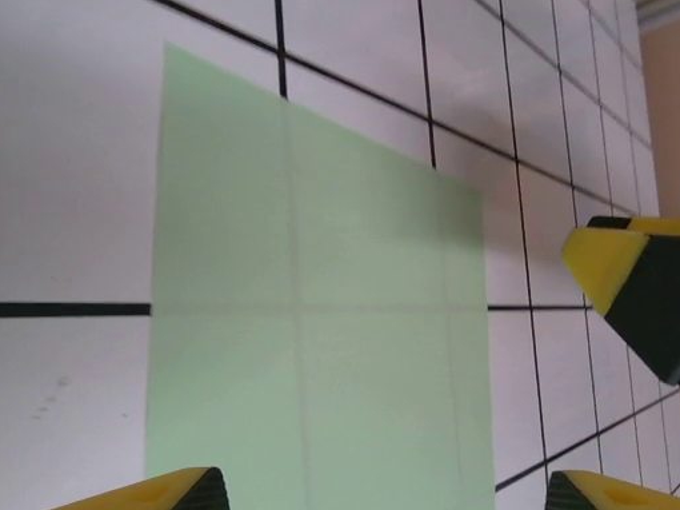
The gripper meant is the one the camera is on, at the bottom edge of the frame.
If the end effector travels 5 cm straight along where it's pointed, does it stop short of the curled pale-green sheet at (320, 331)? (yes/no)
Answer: Yes
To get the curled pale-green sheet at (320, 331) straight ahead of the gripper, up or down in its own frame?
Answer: Down
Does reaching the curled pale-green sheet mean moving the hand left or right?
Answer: Left
